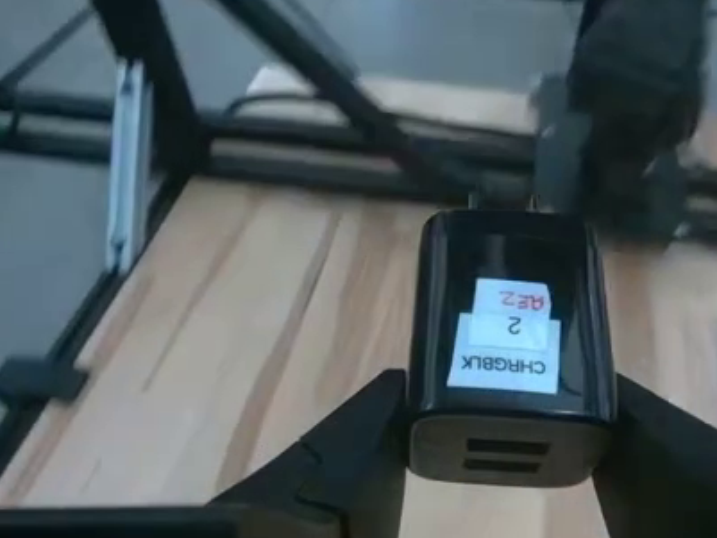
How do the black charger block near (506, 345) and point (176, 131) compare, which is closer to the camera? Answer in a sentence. In the depth comparison of the black charger block near (506, 345) and point (176, 131), the closer one is the black charger block near (506, 345).
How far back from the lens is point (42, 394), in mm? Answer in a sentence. Relative to the camera, point (42, 394) sits at a depth of 396 mm.
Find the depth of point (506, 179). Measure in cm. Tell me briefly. Point (506, 179) sits 47.2 cm from the camera.
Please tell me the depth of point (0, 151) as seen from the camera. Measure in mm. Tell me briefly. Point (0, 151) sits 571 mm from the camera.
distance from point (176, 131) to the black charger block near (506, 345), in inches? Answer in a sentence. The direct distance between point (176, 131) and the black charger block near (506, 345) works out to 18.3 in.
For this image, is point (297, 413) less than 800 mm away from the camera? yes
